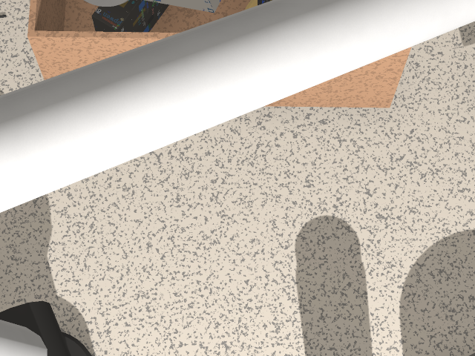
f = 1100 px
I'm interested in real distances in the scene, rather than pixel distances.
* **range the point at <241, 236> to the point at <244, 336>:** 11 centimetres
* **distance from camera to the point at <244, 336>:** 116 centimetres
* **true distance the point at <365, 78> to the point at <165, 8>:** 26 centimetres
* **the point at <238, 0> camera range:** 129 centimetres
